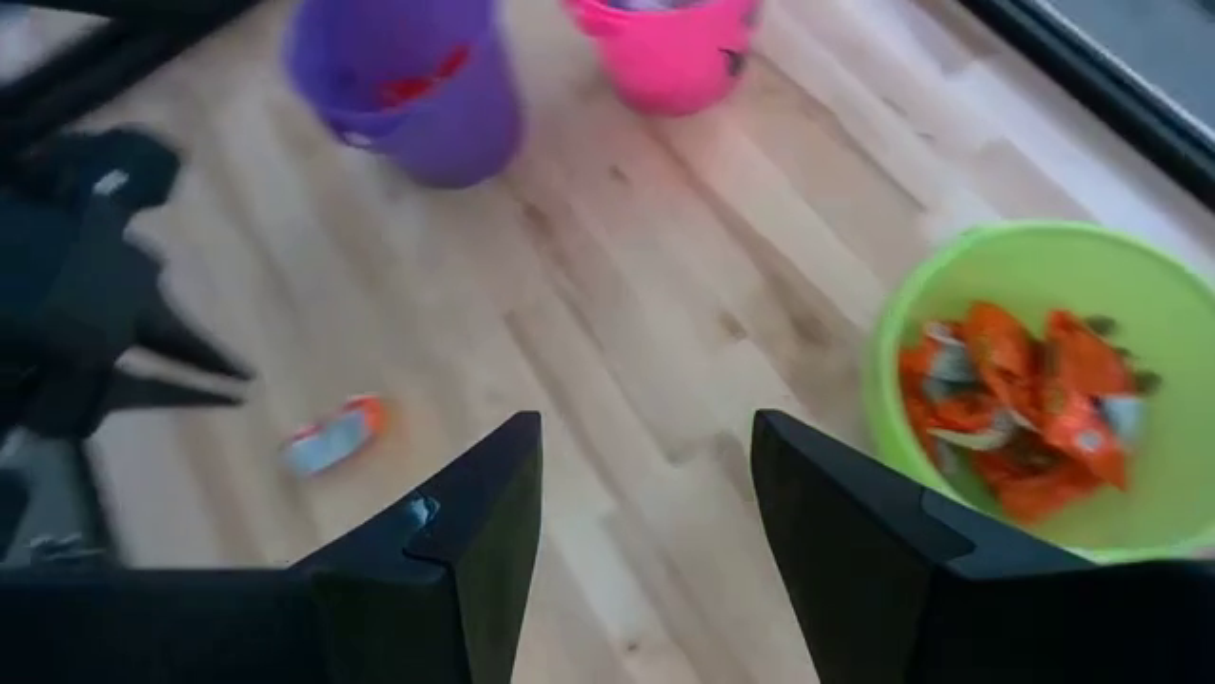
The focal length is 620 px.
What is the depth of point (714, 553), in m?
0.37
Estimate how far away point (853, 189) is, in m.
0.42
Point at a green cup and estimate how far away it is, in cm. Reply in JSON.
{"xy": [1039, 266], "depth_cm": 29.6}
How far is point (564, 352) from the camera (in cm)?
42.2
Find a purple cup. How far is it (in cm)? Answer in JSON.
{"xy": [365, 44], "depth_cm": 44.8}
